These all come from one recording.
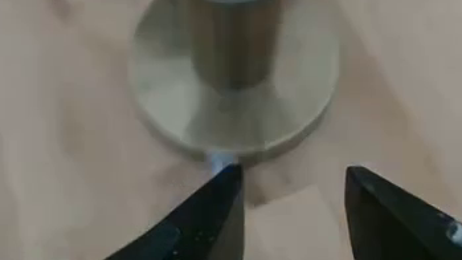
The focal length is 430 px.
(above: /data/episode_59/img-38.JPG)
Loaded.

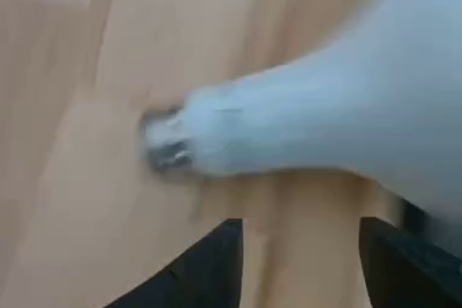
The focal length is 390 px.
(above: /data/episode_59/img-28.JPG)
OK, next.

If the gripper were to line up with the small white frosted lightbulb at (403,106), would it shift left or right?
Looks like right.
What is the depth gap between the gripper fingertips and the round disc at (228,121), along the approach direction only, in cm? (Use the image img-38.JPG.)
Around 6.7 centimetres forward.
